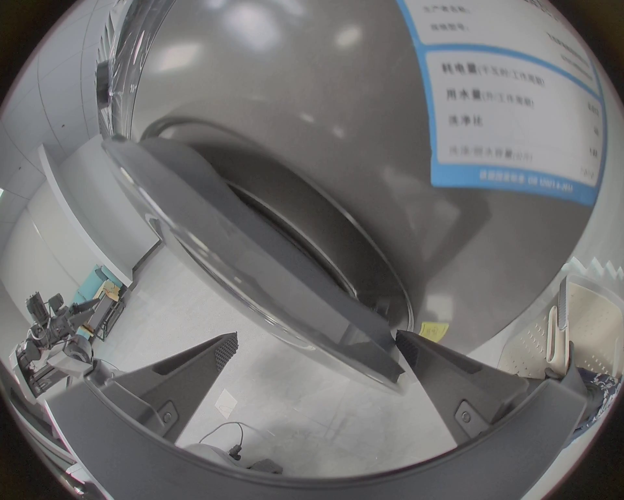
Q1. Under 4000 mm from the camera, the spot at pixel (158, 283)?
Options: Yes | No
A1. Yes

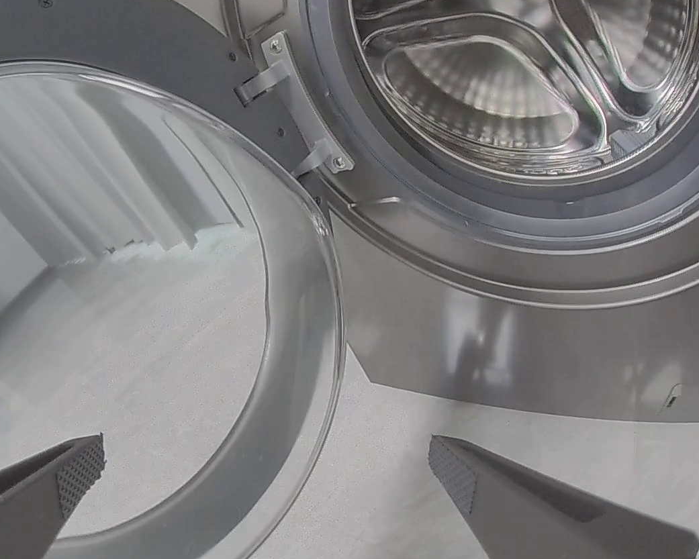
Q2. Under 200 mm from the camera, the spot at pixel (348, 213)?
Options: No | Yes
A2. No

